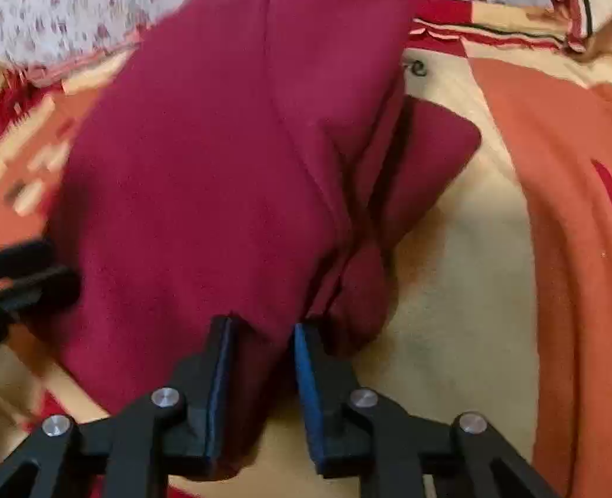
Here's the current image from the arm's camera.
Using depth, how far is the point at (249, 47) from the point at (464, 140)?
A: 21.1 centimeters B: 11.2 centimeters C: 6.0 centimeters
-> B
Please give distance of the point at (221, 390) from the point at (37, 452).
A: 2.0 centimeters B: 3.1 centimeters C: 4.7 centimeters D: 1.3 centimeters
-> C
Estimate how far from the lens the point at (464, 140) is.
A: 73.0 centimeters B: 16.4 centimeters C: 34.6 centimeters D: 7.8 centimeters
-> B
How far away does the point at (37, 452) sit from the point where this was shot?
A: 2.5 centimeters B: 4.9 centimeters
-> B
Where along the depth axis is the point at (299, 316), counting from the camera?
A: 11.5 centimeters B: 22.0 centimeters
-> A
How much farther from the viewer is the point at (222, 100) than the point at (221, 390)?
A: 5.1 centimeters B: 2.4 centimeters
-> A
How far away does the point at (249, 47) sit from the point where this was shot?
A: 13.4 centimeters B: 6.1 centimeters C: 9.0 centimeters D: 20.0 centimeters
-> A
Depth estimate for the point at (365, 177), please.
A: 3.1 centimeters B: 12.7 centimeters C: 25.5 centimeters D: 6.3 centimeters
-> B
